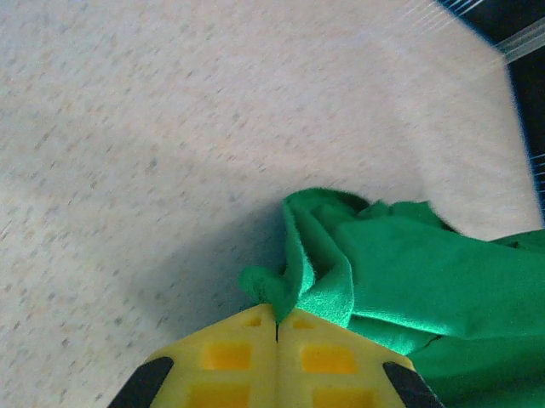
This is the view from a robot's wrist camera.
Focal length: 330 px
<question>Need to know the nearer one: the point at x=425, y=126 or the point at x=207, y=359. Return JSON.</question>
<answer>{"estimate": "point at x=207, y=359"}</answer>
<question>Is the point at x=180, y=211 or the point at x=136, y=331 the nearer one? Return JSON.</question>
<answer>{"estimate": "point at x=136, y=331"}</answer>
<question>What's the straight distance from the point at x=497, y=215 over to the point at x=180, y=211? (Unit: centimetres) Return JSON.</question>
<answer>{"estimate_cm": 50.4}</answer>
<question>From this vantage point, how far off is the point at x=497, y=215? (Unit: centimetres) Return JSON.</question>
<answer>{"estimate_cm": 51.5}</answer>
